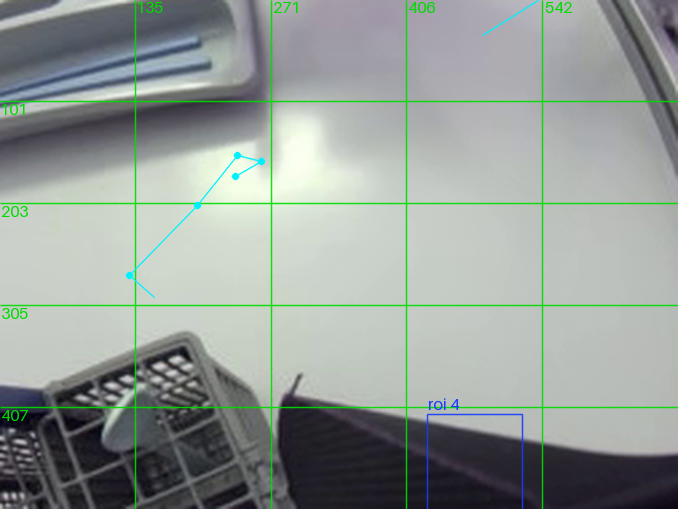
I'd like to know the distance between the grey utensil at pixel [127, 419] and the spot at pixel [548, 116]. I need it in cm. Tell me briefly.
Around 30.8 centimetres, point to point.
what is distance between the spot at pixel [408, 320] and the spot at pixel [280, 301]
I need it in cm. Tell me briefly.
About 7.3 centimetres, straight-line.
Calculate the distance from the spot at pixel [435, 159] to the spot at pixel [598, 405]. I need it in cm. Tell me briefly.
Somewhere around 17.1 centimetres.
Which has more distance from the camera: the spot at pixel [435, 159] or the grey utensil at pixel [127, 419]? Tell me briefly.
The spot at pixel [435, 159], it's more distant.
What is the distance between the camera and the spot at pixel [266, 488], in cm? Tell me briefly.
19.6 centimetres.
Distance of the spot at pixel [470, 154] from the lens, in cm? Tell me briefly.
Roughly 36.4 centimetres from the viewpoint.
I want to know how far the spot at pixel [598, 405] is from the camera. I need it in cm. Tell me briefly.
Its depth is about 31.3 centimetres.
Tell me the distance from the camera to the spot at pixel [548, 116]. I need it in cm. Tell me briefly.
Roughly 36.9 centimetres.
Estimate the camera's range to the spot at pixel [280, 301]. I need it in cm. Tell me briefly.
Maybe 34.1 centimetres.
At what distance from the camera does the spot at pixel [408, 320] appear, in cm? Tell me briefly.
About 33.4 centimetres.
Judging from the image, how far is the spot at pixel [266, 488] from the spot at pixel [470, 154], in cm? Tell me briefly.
Roughly 24.1 centimetres.
